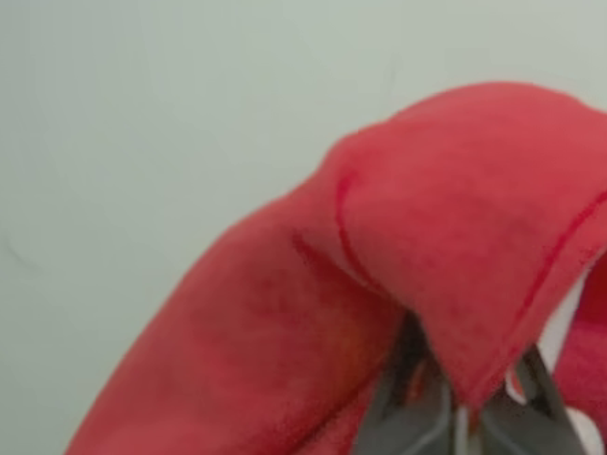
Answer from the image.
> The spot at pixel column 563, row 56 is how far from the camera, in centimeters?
69 cm
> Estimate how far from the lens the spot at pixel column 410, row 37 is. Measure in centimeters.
61 cm
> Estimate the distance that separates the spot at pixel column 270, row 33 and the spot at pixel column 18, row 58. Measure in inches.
7 in
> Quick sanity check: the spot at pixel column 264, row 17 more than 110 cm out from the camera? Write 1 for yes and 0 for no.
0
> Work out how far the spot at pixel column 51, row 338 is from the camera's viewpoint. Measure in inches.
23 in
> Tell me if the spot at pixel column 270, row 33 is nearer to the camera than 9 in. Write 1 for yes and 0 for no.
0
